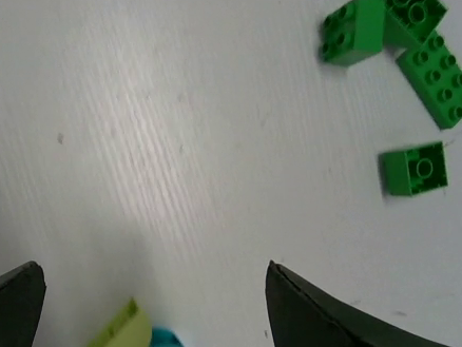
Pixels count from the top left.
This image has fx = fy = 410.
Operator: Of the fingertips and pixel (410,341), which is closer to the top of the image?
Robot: The fingertips.
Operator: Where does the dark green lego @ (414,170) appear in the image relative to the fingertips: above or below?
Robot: Above.
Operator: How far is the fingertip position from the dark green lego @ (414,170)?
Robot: 22 centimeters.
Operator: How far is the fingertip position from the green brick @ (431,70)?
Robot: 26 centimeters.
